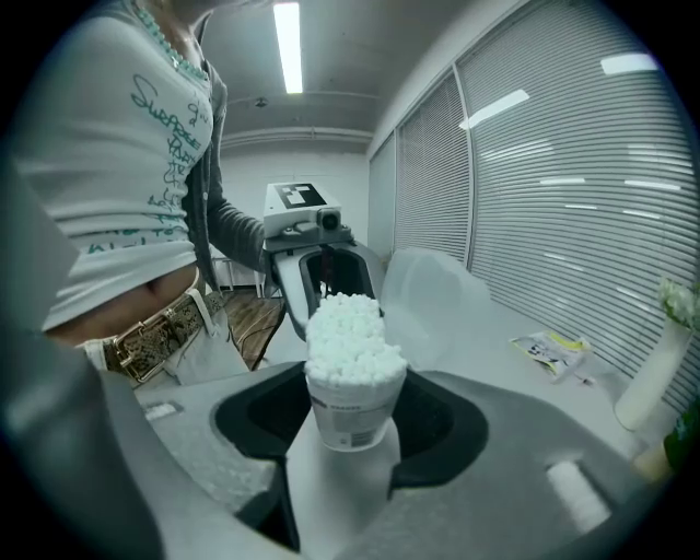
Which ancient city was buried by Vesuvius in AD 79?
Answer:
Pompeii
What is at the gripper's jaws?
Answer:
A clear tub packed with small white tips is at the gripper's jaws.
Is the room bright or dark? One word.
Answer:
Bright
Where along the depth axis is the spot at (397, 387), counting from the camera, in cm? Digits only.
Answer:
6.6
How much farther than the spot at (485, 156) is the spot at (256, 201) from the camera, in cm? Digits only.
Answer:
199.6
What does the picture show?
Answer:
A gripper's view of a clear tub packed with small white tips, with a person holding another gripper device beside a white table and window blinds.
